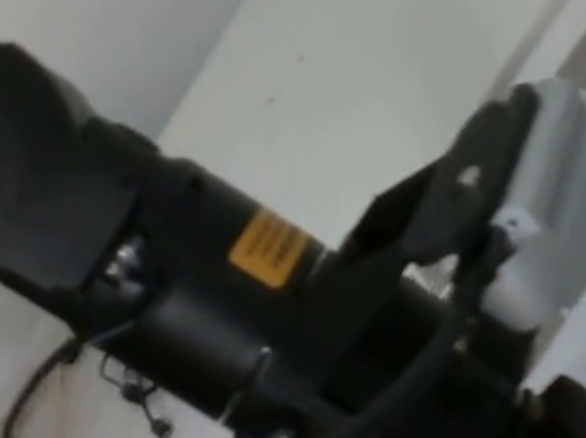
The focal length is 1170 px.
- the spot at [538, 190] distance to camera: 258 mm
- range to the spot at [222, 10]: 1124 mm
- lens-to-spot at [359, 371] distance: 288 mm
